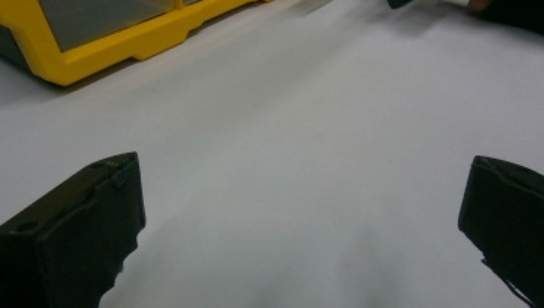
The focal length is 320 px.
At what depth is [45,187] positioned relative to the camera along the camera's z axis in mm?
174

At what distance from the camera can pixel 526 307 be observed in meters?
0.14

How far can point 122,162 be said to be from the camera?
8.4 cm

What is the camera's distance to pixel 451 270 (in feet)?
0.49

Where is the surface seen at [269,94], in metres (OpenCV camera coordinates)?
(-0.002, -0.046, 0.248)

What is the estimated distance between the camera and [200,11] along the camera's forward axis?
0.31 meters

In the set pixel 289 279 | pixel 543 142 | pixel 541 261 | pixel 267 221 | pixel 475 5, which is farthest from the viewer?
pixel 475 5

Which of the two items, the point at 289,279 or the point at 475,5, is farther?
the point at 475,5

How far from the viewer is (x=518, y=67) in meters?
0.30

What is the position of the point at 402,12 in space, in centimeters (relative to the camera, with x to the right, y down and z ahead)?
(15.8, -17.2, 38.8)

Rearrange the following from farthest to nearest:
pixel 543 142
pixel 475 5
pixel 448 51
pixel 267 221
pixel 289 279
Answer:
pixel 475 5
pixel 448 51
pixel 543 142
pixel 267 221
pixel 289 279

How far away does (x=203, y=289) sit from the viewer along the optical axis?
137 millimetres

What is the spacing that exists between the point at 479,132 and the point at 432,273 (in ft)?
0.42

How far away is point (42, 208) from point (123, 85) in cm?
20.9

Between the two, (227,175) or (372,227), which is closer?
(372,227)

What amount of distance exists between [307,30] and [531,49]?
22.9cm

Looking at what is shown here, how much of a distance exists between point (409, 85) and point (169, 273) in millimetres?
230

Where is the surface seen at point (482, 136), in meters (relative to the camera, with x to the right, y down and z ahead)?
(0.145, -0.012, 0.221)

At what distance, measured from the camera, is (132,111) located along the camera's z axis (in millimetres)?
225

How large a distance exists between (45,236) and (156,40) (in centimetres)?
25.6

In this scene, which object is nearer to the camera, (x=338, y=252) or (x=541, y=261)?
(x=541, y=261)

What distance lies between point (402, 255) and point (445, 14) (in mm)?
356

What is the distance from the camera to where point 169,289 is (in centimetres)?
13.7
